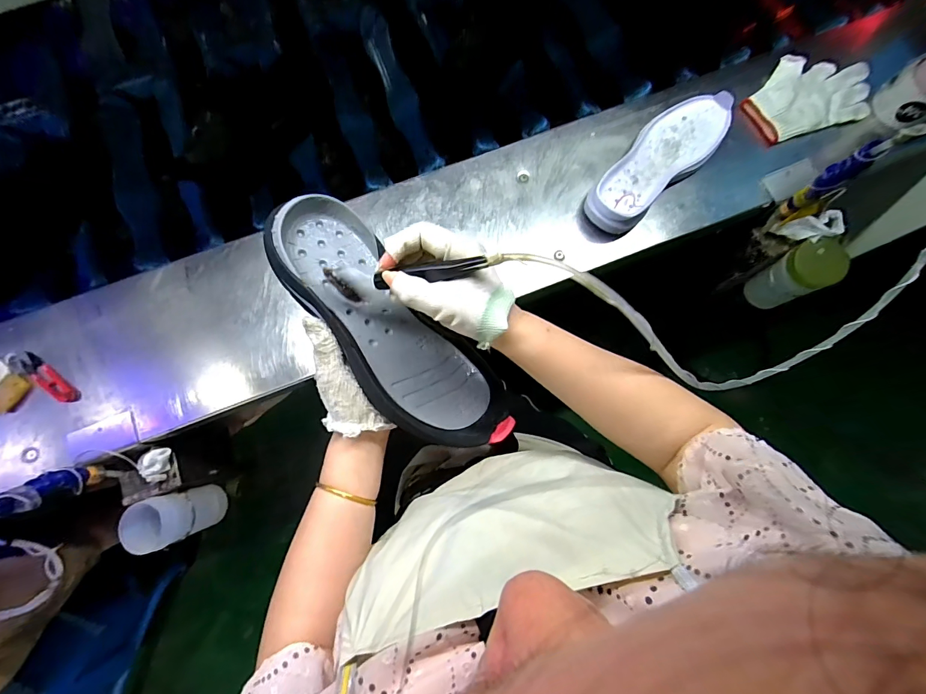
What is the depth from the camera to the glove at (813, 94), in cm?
61.4
